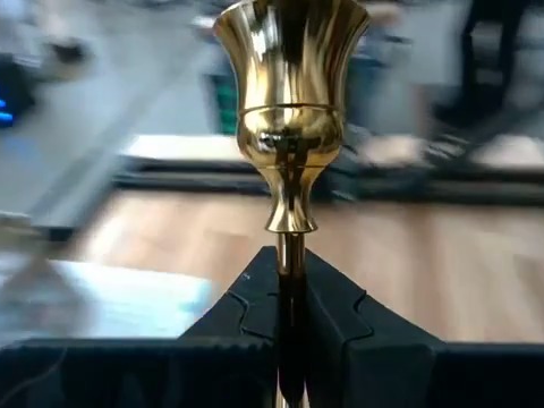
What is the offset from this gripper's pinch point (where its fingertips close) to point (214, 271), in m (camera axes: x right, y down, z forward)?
(-0.083, 0.073, 0.390)

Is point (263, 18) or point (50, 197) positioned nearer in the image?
point (263, 18)

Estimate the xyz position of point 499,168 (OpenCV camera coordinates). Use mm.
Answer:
(341, -54, 570)

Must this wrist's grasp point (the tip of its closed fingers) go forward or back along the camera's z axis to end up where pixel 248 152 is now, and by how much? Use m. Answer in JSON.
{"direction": "back", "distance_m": 0.018}

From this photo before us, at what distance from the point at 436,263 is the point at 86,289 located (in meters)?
0.404

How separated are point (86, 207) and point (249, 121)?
64.4cm

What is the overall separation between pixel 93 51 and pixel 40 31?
55.6 cm

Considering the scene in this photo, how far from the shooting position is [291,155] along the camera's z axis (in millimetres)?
88

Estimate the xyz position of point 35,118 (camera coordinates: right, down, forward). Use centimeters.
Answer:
(-204.4, -74.0, 303.8)

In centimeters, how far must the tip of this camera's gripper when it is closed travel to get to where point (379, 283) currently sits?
37.9

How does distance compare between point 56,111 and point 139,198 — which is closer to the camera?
point 139,198

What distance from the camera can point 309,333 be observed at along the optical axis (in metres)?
0.080

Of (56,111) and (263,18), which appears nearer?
(263,18)

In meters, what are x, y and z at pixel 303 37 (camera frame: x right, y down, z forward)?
(0.007, -0.038, 0.083)

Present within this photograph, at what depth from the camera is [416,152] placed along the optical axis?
2.020 ft

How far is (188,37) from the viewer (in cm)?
408.3

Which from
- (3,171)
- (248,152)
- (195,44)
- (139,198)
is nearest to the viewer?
(248,152)

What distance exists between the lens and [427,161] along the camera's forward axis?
21.74 inches

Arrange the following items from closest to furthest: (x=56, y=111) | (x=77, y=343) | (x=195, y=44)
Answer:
1. (x=77, y=343)
2. (x=56, y=111)
3. (x=195, y=44)

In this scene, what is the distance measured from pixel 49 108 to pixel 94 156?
3.953ft

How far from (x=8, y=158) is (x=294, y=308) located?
3.124 meters

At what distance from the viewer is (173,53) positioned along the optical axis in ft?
12.405

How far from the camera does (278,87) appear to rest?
8.6 centimetres

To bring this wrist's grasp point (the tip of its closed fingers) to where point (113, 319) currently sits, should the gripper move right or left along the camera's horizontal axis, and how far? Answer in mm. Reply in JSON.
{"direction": "left", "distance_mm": 124}

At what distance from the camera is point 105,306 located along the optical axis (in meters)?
0.279

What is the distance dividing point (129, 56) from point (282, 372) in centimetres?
446.9

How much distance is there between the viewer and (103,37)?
173.94 inches
